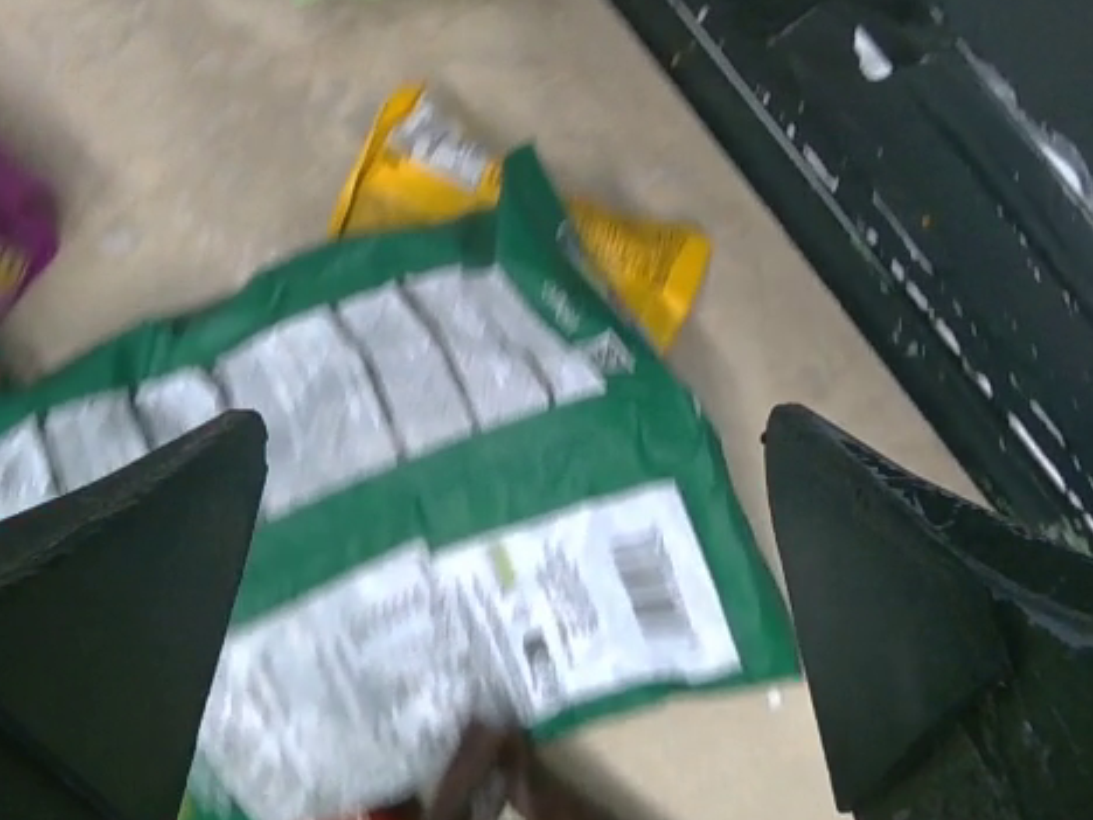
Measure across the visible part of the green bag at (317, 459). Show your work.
Physical size: about 17.2 cm
Endpoints: (241, 292), (450, 750)
Size in pixels = sqrt((450 - 241)^2 + (750 - 292)^2) = 503 px
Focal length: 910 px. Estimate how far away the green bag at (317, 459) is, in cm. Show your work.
Distance = focal length * physical size / size in pixels = 910 * 17.2 / 503 = 31.1 cm
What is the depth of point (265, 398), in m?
0.312
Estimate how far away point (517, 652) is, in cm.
31.4
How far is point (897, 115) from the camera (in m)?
0.303
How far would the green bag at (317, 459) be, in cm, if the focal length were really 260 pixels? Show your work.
Distance = focal length * physical size / size in pixels = 260 * 17.2 / 503 = 8.9 cm
